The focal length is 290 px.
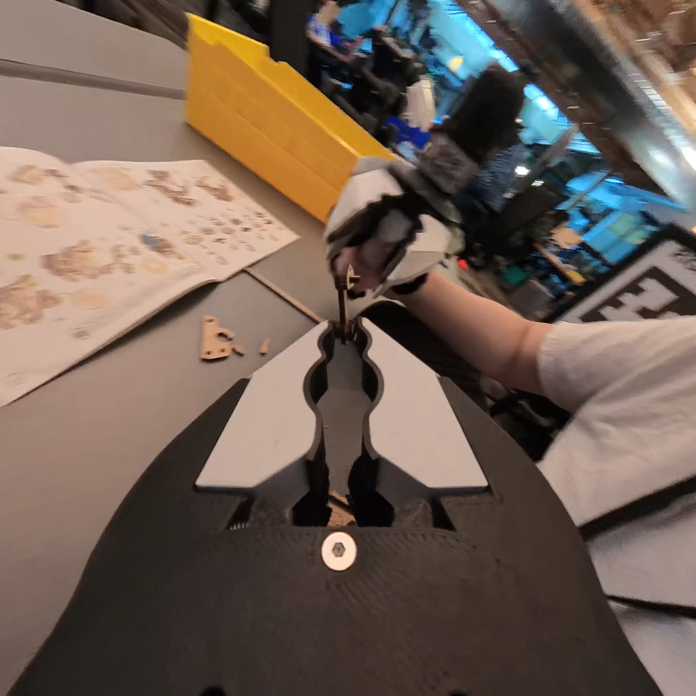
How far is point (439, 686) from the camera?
0.037 m

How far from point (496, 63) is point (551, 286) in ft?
16.518

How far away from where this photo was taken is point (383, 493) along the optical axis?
7.6 cm

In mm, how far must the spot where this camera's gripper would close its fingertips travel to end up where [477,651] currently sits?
127

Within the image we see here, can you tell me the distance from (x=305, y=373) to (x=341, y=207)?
0.350 feet

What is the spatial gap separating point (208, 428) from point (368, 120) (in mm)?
1045

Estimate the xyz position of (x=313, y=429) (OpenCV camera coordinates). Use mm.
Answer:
(-9, 22, 77)

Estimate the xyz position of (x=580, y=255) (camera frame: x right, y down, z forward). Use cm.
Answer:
(361.1, -143.6, 452.7)

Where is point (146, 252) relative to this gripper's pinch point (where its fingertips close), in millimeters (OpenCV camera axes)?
(-138, -51, 48)

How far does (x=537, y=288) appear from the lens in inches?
148.94

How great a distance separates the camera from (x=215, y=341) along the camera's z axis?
0.670 feet

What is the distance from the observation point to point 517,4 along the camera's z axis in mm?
4020

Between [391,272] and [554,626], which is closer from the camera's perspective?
[554,626]

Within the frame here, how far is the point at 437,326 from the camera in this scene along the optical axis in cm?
40.0

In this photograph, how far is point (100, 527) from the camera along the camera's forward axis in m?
0.122

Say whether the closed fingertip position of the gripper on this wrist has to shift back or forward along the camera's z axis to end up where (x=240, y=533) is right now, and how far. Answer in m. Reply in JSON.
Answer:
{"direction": "back", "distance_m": 0.100}

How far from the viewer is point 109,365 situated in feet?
0.526

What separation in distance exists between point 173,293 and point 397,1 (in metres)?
6.758

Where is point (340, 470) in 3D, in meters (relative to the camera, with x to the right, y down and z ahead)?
(-0.005, 0.085, 0.202)

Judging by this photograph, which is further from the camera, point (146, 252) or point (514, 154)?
point (514, 154)

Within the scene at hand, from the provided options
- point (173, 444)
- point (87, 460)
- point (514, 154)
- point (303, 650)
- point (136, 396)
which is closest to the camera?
point (303, 650)

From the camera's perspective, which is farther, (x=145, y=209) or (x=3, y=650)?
(x=145, y=209)

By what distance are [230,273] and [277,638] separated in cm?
25.6

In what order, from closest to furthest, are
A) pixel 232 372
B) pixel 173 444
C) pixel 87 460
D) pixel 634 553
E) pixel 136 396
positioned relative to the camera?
pixel 173 444 → pixel 87 460 → pixel 136 396 → pixel 232 372 → pixel 634 553

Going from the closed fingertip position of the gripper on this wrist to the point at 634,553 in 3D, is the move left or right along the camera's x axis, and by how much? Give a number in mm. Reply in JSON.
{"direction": "right", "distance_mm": 218}

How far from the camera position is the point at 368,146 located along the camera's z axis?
52.5cm

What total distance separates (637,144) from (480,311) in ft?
20.890
